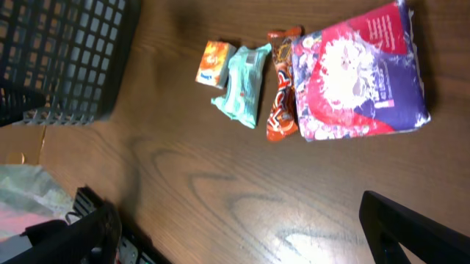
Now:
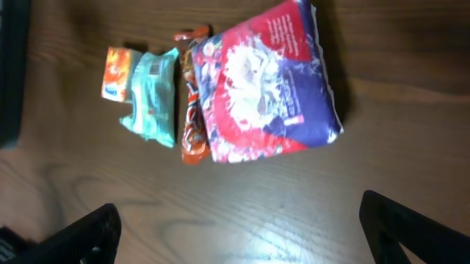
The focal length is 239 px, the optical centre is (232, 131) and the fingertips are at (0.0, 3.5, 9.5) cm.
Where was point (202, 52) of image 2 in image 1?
[302, 44]
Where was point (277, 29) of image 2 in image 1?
[376, 27]
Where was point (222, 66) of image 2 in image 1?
[319, 56]
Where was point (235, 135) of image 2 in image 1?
[326, 113]
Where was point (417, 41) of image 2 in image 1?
out of view
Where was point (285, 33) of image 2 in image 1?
[383, 30]
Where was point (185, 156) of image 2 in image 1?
[270, 133]
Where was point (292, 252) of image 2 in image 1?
[359, 234]
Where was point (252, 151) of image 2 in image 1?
[339, 129]
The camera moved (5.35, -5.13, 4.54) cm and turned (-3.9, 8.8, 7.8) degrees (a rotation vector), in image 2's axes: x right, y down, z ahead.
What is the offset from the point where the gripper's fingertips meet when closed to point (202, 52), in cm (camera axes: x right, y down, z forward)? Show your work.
Same point in image 1: (302, 44)
Lens distortion: small
With the camera's turn undone = (302, 44) rotated by (3.9, -8.8, -7.8) degrees = (252, 22)
Disparity in x = 252 - 202 = 50 px
Pixels from centre = 252 - 232 = 20 px
Depth = (focal length × move right - pixels from centre × move ahead) / disparity = (239 × 5.35 - 20 × 4.54) / 50 = (1278.65 - 90.8) / 50 = 1187.85 / 50 = 23.8 cm
Right of the camera = (x - centre x) × depth / focal length = (202 - 232) × 23.8 / 239 = -3.0 cm
Down from the camera = (y - centre y) × depth / focal length = (52 - 131) × 23.8 / 239 = -7.9 cm
From the fingertips = (right, down, depth) - fingertips = (-3.0, -7.9, 23.8) - (0.0, 3.5, 9.5) = (-3.0, -11.4, 14.3) cm
Would closing now pinch that exact spot? no
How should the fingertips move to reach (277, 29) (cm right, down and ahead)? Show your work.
Same point in image 1: (376, 27)
Lens distortion: small
With the camera's turn undone = (376, 27) rotated by (3.9, -8.8, -7.8) degrees = (318, 0)
Disparity in x = 318 - 277 = 41 px
Pixels from centre = 318 - 232 = 86 px
Depth = (focal length × move right - pixels from centre × move ahead) / disparity = (239 × 5.35 - 86 × 4.54) / 41 = (1278.65 - 390.44) / 41 = 888.21 / 41 = 21.7 cm
Right of the camera = (x - centre x) × depth / focal length = (277 - 232) × 21.7 / 239 = 4.1 cm
Down from the camera = (y - centre y) × depth / focal length = (29 - 131) × 21.7 / 239 = -9.3 cm
From the fingertips = (right, down, depth) - fingertips = (4.1, -9.3, 21.7) - (0.0, 3.5, 9.5) = (4.1, -12.8, 12.2) cm
Would closing now pinch that exact spot? no
